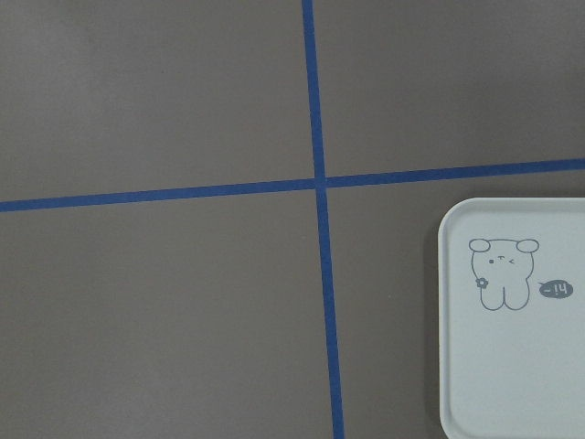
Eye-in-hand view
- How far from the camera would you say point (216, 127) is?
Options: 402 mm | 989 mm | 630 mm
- 402 mm
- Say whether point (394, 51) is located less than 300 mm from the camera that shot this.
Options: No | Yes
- No
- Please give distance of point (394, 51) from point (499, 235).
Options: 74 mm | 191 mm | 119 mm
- 191 mm
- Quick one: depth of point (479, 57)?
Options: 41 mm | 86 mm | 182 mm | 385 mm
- 385 mm
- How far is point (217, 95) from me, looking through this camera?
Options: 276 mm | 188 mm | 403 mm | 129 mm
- 403 mm
